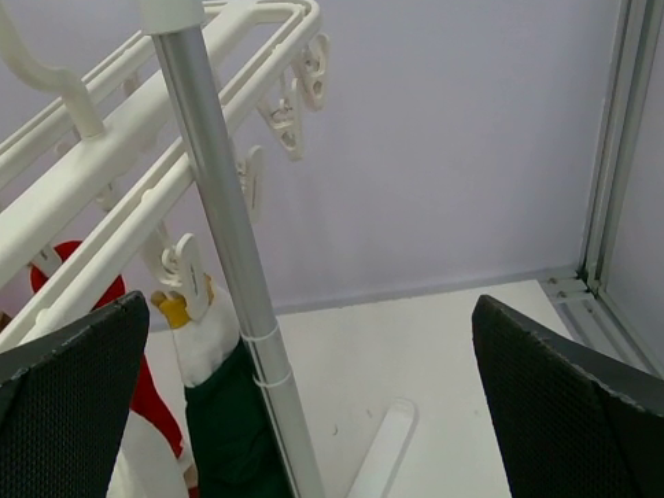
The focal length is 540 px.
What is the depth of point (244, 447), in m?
0.314
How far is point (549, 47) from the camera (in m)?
0.590
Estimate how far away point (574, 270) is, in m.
0.753
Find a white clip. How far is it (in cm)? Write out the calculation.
Position in the image: (283, 120)
Edge pixels: (264, 118), (301, 116)
Size in pixels = sqrt((301 - 264)^2 + (118 - 116)^2) = 37 px
Actual size: about 2.4 cm
Distance from the camera = focal length * actual size / size in pixels = 540 * 2.4 / 37 = 35.0 cm
